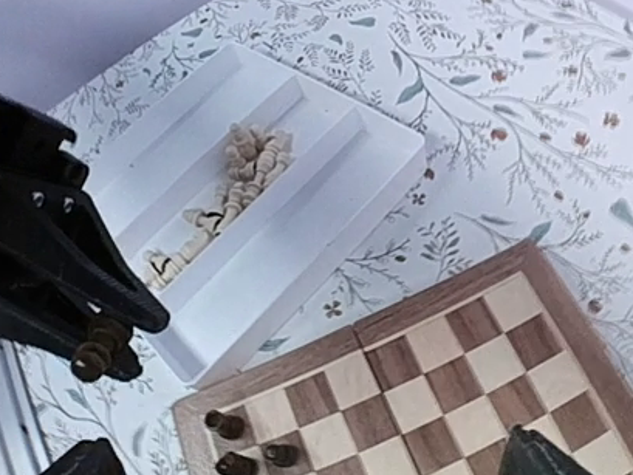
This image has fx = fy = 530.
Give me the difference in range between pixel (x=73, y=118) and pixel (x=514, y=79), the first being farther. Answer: 13.7 centimetres
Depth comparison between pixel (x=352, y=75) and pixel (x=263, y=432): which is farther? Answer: pixel (x=352, y=75)
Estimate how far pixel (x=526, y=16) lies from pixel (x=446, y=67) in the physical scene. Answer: 12.2 centimetres
